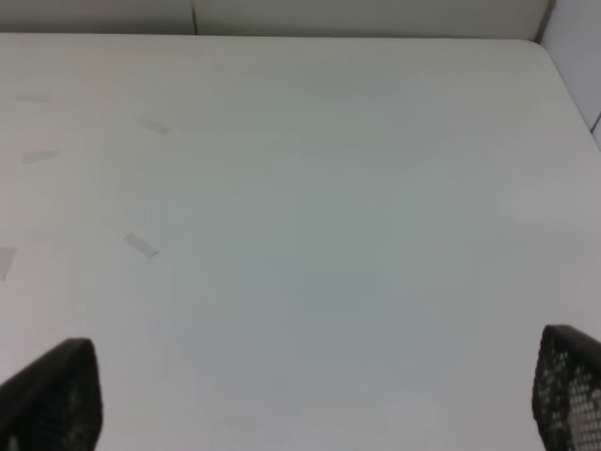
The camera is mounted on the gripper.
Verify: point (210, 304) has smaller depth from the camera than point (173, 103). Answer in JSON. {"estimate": true}
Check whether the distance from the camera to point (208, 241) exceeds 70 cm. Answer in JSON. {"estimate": false}
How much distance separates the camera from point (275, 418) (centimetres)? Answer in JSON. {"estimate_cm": 38.8}
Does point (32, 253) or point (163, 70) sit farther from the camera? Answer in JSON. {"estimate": "point (163, 70)"}
